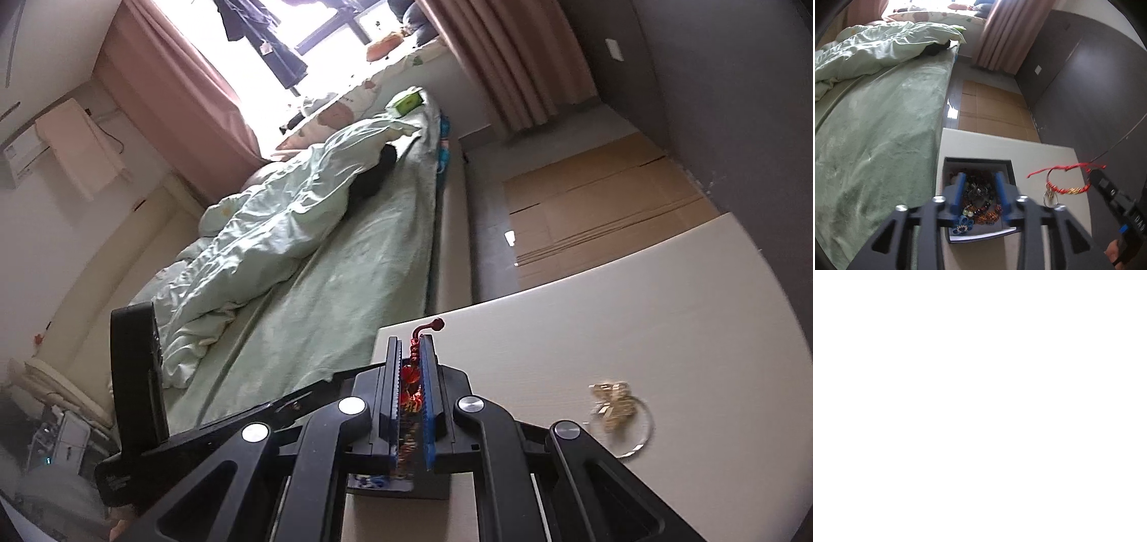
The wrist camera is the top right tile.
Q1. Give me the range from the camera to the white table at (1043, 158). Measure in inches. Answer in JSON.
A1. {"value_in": 12.2}

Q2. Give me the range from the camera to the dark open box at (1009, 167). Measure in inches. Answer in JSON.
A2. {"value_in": 7.7}

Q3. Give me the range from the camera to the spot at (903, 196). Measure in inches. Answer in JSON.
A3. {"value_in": 6.6}

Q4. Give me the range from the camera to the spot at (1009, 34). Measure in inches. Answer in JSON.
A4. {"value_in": 38.5}

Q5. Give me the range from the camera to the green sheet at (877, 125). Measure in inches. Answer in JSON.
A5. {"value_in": 8.3}

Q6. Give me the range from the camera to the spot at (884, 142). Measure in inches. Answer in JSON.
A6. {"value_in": 7.8}

